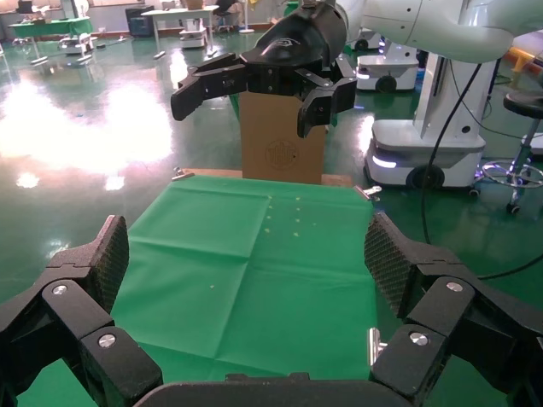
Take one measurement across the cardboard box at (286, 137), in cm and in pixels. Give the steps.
Actual span ≈ 38.9 cm
Opposite edges: (241, 134), (324, 141)
Span in the image = √((324 − 241)² + (141 − 134)²) = 83 px
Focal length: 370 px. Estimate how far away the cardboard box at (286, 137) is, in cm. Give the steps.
Depth = focal length × actual span ÷ span in the image = 370 × 38.9 ÷ 83 = 173.4 cm
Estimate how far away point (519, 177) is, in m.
2.11
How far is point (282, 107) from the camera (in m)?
1.65
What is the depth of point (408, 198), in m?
2.19
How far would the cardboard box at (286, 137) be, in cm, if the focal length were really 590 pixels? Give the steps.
Depth = focal length × actual span ÷ span in the image = 590 × 38.9 ÷ 83 = 276.5 cm
